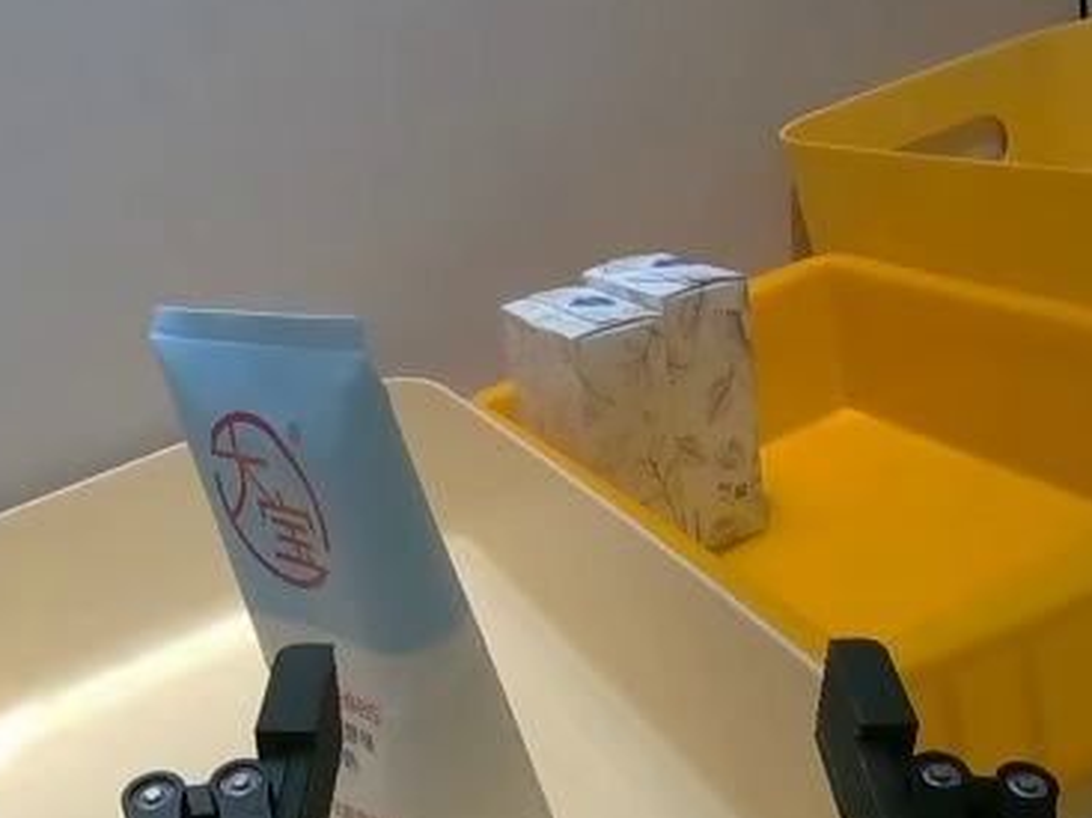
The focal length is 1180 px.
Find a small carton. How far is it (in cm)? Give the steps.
Pixel: (712, 465)
Edge pixels: (656, 254), (758, 527)
Size in the image = √((758 - 656)² + (527 - 254)²) = 291 px
Real size ≈ 10.6 cm
Depth = focal length · real size / size in the image = 1180 · 10.6 / 291 = 43.0 cm
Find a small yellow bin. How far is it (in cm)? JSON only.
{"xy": [1069, 504], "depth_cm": 40.4}
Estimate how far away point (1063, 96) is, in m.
0.57
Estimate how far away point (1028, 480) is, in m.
0.42
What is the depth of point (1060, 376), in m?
0.39
